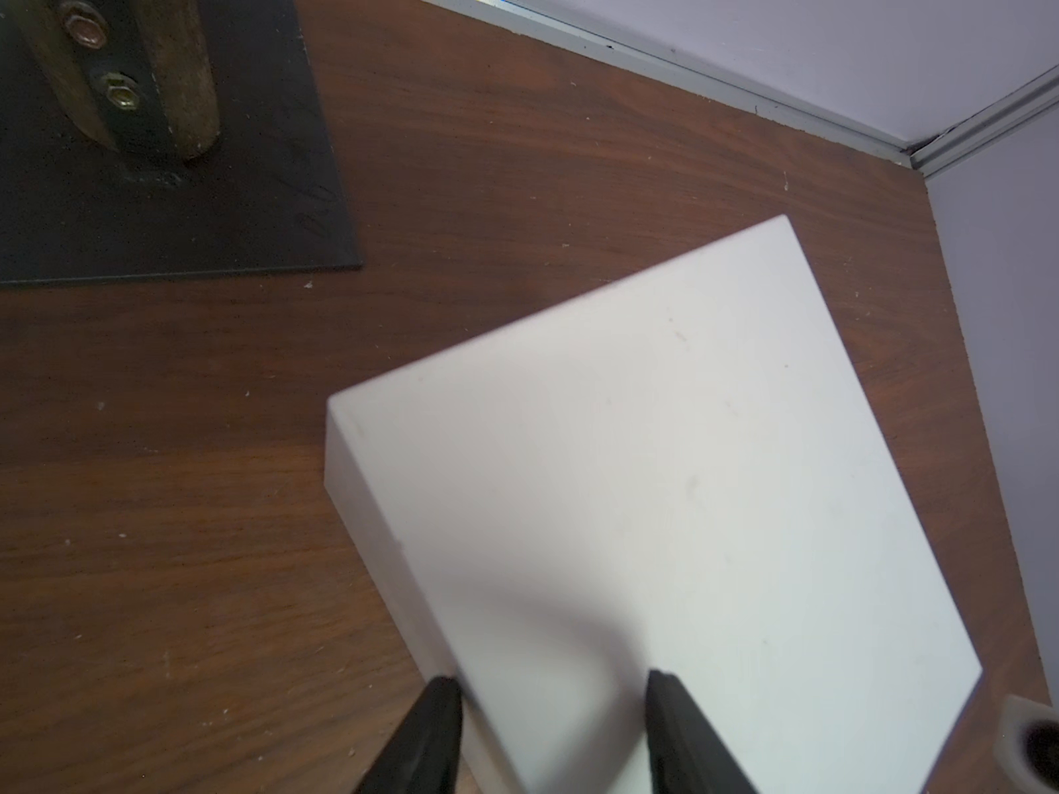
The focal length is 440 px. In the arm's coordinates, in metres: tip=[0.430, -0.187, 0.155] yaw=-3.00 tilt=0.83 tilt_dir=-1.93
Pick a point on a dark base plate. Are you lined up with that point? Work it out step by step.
Dark base plate: pixel (38, 205)
Going straight down, the gripper lands at: (547, 676)
Error right in the image ≈ -0.153 m
Error up in the image ≈ 0.146 m
Image right, in the arm's axes = (cos(yaw), sin(yaw)) = (cos(-3.00), sin(-3.00)) = (-0.990, -0.141)
Image up, in the arm's axes = (-sin(yaw), cos(yaw)) = (0.141, -0.990)
Move = error right · image right + error up · image up = -0.153 · (-0.990, -0.141) + 0.146 · (0.141, -0.990) = (0.172, -0.123) m
Target = tip + move = (0.430, -0.187) + (0.172, -0.123) = (0.602, -0.310) m
Length of the move = √(0.172² + (-0.123)²) = 0.211 m
Lined up (within 0.02 m)? 0.211 ≥ 0.02, so no
